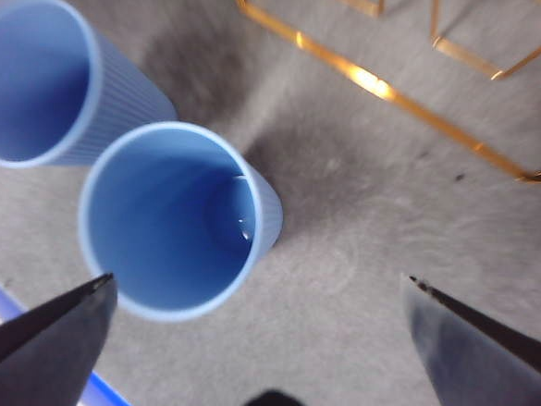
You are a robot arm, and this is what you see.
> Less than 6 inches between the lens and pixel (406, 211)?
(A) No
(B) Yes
(A) No
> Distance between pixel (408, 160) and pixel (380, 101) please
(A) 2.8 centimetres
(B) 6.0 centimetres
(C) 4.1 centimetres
(C) 4.1 centimetres
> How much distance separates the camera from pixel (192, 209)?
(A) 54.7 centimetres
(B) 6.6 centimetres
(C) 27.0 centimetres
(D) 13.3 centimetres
(C) 27.0 centimetres
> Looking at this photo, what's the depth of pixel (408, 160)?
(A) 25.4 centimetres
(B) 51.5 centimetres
(A) 25.4 centimetres
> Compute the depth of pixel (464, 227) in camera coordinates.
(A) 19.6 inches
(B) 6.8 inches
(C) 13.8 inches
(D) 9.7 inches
(D) 9.7 inches
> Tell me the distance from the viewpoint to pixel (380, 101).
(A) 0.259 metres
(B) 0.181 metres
(A) 0.259 metres
